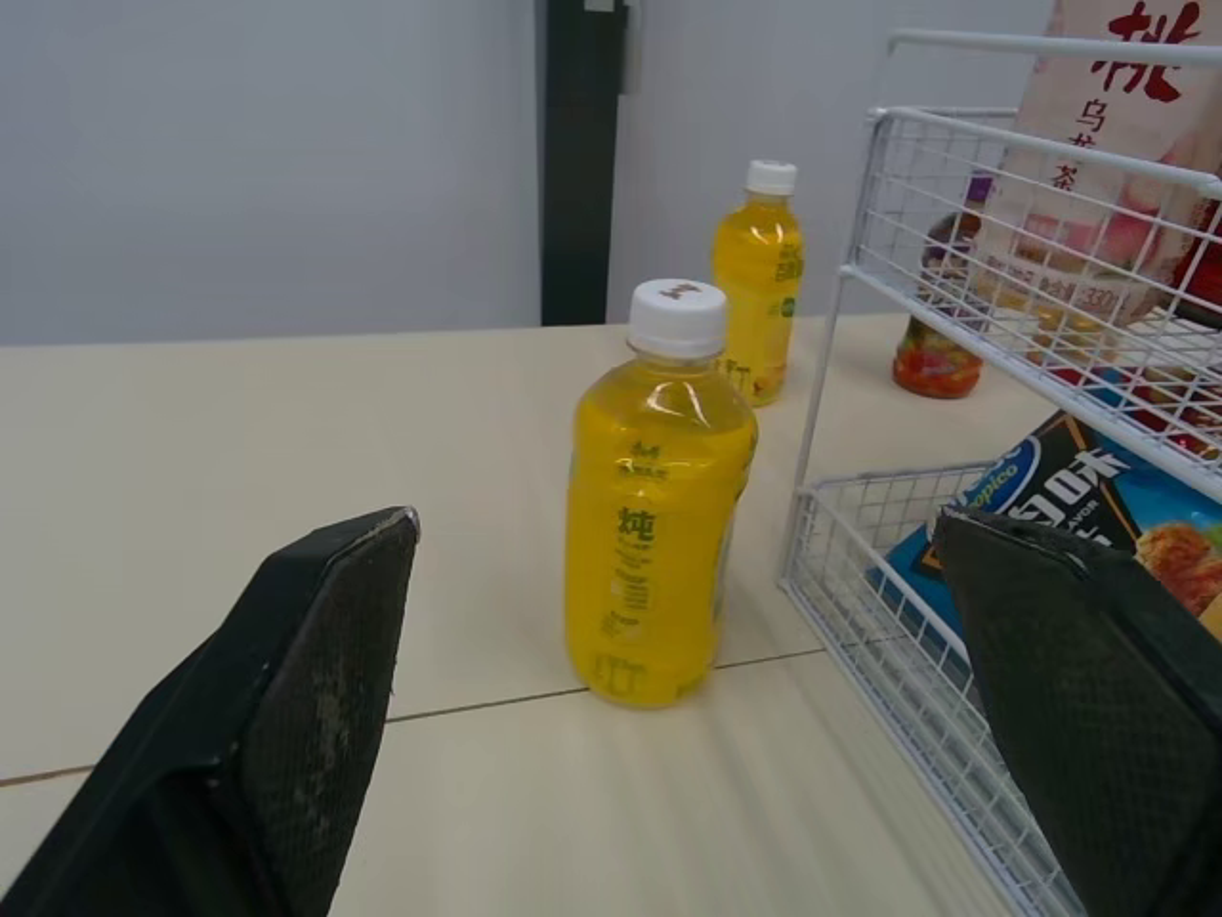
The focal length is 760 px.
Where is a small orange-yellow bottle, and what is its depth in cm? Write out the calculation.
Location: (758, 281)
Opposite edges: (758, 161), (758, 405)
Size in the image = 405 - 161 = 244 px
Physical size ≈ 16.0 cm
Distance = focal length * physical size / size in the image = 760 * 16.0 / 244 = 49.8 cm
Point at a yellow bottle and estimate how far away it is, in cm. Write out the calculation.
Location: (653, 518)
Opposite edges: (570, 475), (735, 508)
Size in the image = sqrt((735 - 570)^2 + (508 - 475)^2) = 168 px
Physical size ≈ 5.7 cm
Distance = focal length * physical size / size in the image = 760 * 5.7 / 168 = 25.8 cm
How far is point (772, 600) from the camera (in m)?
0.357
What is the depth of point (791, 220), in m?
0.475
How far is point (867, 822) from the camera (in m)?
0.267
